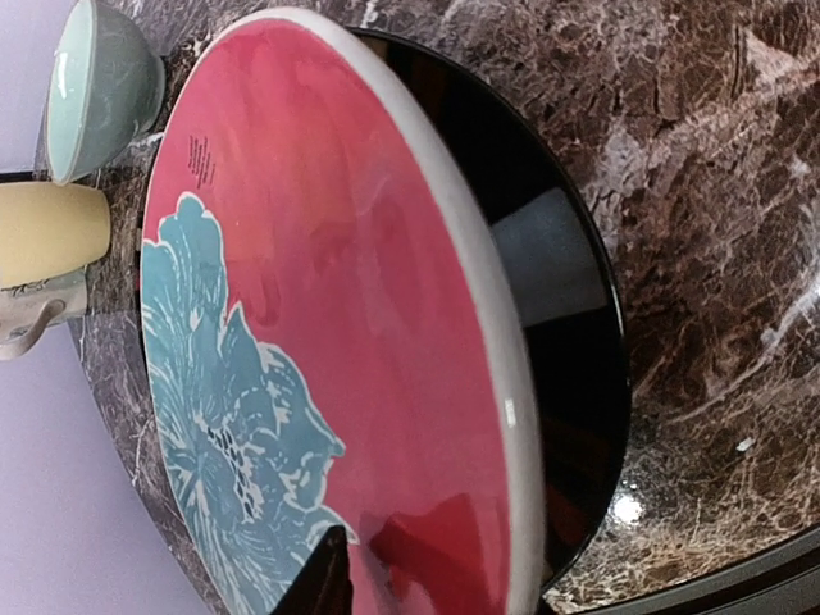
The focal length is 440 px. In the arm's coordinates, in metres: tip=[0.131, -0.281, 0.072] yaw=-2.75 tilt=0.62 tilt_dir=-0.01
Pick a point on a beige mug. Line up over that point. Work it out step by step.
Beige mug: pixel (55, 227)
Where the gripper would land: (505, 440)
Offset right in the image ≈ -0.312 m
Offset up in the image ≈ 0.089 m
Image right, in the arm's axes = (cos(yaw), sin(yaw)) = (cos(-2.75), sin(-2.75)) = (-0.924, -0.382)
Image up, in the arm's axes = (-sin(yaw), cos(yaw)) = (0.382, -0.924)
Move = offset right * image right + offset up * image up = -0.312 * (-0.924, -0.382) + 0.089 * (0.382, -0.924) = (0.322, 0.037) m
Goal = tip + move = (0.131, -0.281) + (0.322, 0.037) = (0.453, -0.244) m
Distance to move = sqrt(0.322^2 + 0.037^2) = 0.324 m
Lined up to begin with (within 0.02 m)? 0.324 >= 0.02, so no
